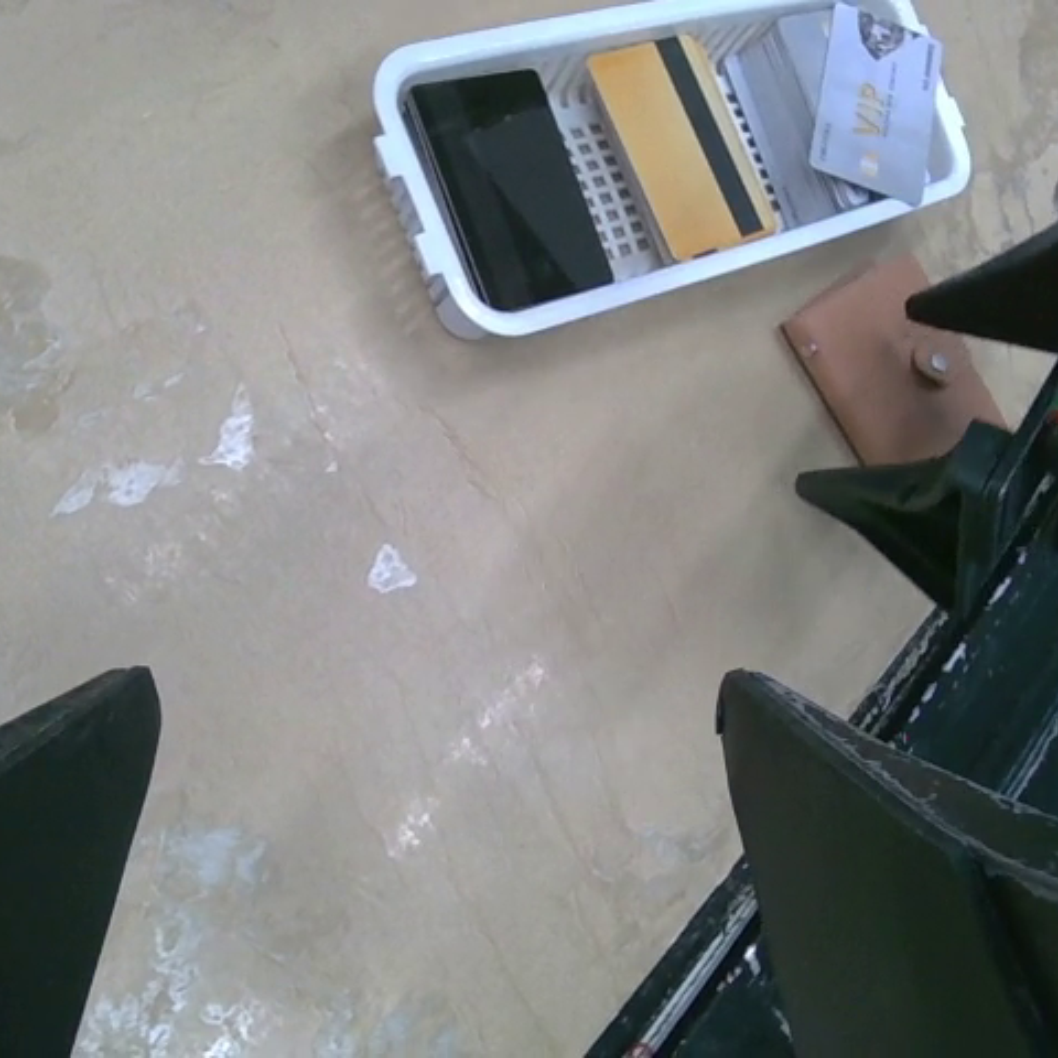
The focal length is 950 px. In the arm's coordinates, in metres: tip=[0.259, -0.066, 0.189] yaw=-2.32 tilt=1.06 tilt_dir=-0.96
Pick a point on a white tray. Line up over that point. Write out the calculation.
White tray: pixel (543, 45)
Spot straight below the gripper: (265, 700)
Error right in the image: about 0.082 m
Error up in the image: about 0.233 m
Image right, in the arm's axes = (cos(yaw), sin(yaw)) = (cos(-2.32), sin(-2.32)) = (-0.681, -0.732)
Image up, in the arm's axes = (-sin(yaw), cos(yaw)) = (0.732, -0.681)
Move = error right * image right + error up * image up = 0.082 * (-0.681, -0.732) + 0.233 * (0.732, -0.681) = (0.115, -0.219) m
Goal = tip + move = (0.259, -0.066) + (0.115, -0.219) = (0.374, -0.285) m
Length of the move = sqrt(0.115^2 + (-0.219)^2) = 0.247 m
Already lined up (within 0.02 m)? 0.247 >= 0.02, so no
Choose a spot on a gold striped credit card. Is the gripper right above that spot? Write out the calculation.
Gold striped credit card: pixel (653, 78)
Spot straight below the gripper: (265, 700)
Error right in the image: about 0.135 m
Error up in the image: about 0.241 m
Image right, in the arm's axes = (cos(yaw), sin(yaw)) = (cos(-2.32), sin(-2.32)) = (-0.681, -0.732)
Image up, in the arm's axes = (-sin(yaw), cos(yaw)) = (0.732, -0.681)
Move = error right * image right + error up * image up = 0.135 * (-0.681, -0.732) + 0.241 * (0.732, -0.681) = (0.084, -0.263) m
Goal = tip + move = (0.259, -0.066) + (0.084, -0.263) = (0.343, -0.329) m
Length of the move = sqrt(0.084^2 + (-0.263)^2) = 0.276 m
Lined up (within 0.02 m)? 0.276 >= 0.02, so no
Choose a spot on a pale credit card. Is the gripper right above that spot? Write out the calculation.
Pale credit card: pixel (876, 120)
Spot straight below the gripper: (265, 700)
Error right in the image: about 0.244 m
Error up in the image: about 0.247 m
Image right, in the arm's axes = (cos(yaw), sin(yaw)) = (cos(-2.32), sin(-2.32)) = (-0.681, -0.732)
Image up, in the arm's axes = (-sin(yaw), cos(yaw)) = (0.732, -0.681)
Move = error right * image right + error up * image up = 0.244 * (-0.681, -0.732) + 0.247 * (0.732, -0.681) = (0.015, -0.347) m
Goal = tip + move = (0.259, -0.066) + (0.015, -0.347) = (0.274, -0.413) m
Length of the move = sqrt(0.015^2 + (-0.347)^2) = 0.347 m
Lined up (within 0.02 m)? 0.347 >= 0.02, so no
